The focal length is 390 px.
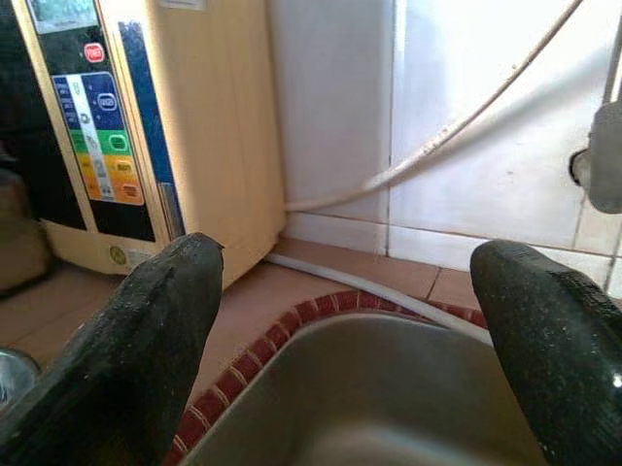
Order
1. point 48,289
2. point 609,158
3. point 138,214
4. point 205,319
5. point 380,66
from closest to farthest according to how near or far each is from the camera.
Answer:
point 205,319
point 609,158
point 138,214
point 380,66
point 48,289

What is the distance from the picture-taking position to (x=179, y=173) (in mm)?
284

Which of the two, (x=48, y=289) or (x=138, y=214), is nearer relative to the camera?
(x=138, y=214)

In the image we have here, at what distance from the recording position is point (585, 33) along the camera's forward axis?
276mm

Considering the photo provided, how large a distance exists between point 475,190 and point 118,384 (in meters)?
0.353

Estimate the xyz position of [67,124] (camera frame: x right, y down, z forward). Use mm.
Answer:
(-197, -83, 314)

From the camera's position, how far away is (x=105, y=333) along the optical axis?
0.200 feet

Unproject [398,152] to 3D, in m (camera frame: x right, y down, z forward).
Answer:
(0.086, -0.072, 0.376)

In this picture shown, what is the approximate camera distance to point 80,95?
0.294 m

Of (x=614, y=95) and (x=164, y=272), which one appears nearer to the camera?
(x=164, y=272)

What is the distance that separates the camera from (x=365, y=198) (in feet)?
1.346

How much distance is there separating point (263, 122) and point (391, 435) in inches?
12.75

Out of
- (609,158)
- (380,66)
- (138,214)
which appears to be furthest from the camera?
(380,66)

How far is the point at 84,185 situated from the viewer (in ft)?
1.099

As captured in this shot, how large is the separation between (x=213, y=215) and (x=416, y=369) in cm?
22.0

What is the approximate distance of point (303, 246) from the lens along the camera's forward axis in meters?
0.453

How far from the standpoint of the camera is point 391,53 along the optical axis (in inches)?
13.65

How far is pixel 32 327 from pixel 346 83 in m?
0.361

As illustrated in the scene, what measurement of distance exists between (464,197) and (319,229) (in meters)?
0.164

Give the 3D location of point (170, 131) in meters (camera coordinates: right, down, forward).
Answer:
(-0.098, -0.067, 0.271)

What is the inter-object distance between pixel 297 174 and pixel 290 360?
20.6 centimetres

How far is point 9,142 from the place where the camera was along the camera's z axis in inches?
14.34

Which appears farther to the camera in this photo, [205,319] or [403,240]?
[403,240]
